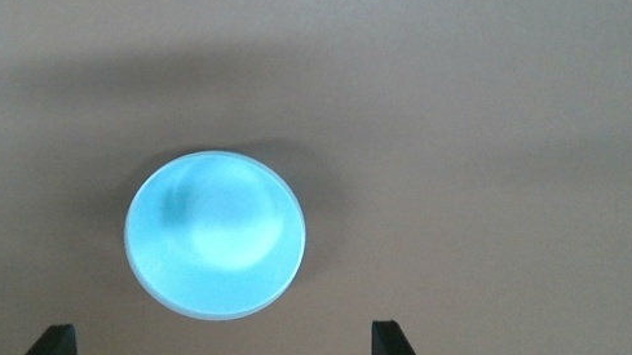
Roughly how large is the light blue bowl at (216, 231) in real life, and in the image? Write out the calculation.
True span ≈ 12.1 cm
Edge pixels: (126, 235), (304, 235)
Span in pixels = 304 - 126 = 178 px
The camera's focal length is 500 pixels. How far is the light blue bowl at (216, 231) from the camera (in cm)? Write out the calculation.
Depth = focal length * true span / span in pixels = 500 * 12.1 / 178 = 34.0 cm
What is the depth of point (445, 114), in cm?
35.1
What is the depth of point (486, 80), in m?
0.344
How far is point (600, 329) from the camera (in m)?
0.393
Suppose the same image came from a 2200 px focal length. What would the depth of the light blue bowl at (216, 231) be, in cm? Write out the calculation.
Depth = focal length * true span / span in pixels = 2200 * 12.1 / 178 = 149.6 cm
